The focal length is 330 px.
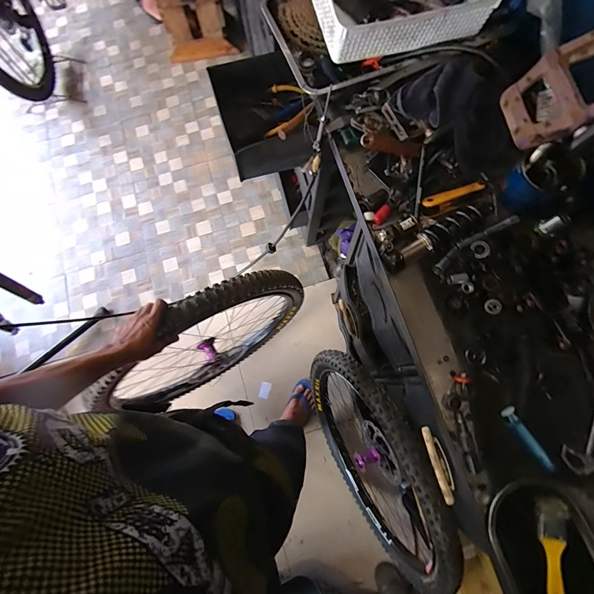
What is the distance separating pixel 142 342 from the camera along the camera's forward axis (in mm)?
642

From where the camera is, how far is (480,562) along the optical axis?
2.847 feet

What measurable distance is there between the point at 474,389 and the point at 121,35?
254.5cm

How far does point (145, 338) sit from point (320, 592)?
1101mm

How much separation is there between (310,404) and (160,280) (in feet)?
2.900

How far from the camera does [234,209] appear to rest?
1.639 metres

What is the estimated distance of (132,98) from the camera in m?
1.809

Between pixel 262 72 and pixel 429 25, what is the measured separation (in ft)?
1.766

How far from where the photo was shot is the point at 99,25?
194.9 centimetres

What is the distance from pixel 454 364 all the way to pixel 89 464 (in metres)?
0.556

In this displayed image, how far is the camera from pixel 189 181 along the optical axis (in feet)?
5.525

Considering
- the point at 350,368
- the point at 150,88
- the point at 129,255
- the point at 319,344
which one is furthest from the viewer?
the point at 150,88

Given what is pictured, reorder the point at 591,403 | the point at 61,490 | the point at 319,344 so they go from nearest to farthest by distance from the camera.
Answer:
the point at 61,490, the point at 591,403, the point at 319,344

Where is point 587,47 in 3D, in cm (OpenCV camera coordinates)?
(29.8, -25.6, 34.0)

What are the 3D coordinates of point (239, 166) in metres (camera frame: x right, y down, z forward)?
(-0.158, -0.362, 0.917)

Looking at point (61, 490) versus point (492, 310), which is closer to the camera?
point (61, 490)

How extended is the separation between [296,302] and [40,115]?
182.2 cm

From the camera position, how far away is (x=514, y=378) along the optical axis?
0.576 metres

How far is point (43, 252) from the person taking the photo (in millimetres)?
1566

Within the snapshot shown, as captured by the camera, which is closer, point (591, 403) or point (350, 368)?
point (591, 403)

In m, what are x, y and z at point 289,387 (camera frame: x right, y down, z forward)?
(-0.033, 0.386, 1.411)

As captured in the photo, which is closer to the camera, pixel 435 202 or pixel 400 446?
pixel 435 202

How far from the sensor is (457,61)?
57.3cm
